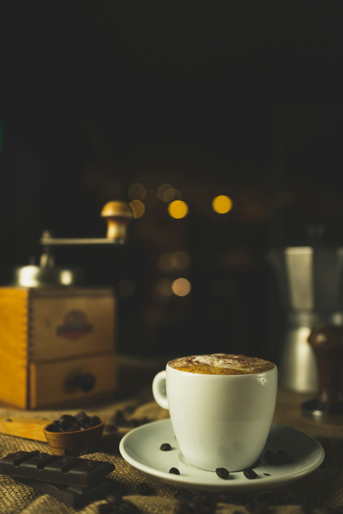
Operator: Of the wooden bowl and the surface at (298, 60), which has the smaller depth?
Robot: the wooden bowl
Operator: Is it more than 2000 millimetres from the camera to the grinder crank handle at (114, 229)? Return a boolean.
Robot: false
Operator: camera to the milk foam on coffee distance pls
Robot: 487 millimetres
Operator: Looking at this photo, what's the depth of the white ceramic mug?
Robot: 472 millimetres
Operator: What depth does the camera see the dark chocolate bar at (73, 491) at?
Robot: 456 millimetres
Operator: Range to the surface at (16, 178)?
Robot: 937 millimetres
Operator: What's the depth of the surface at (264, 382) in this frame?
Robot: 479 millimetres
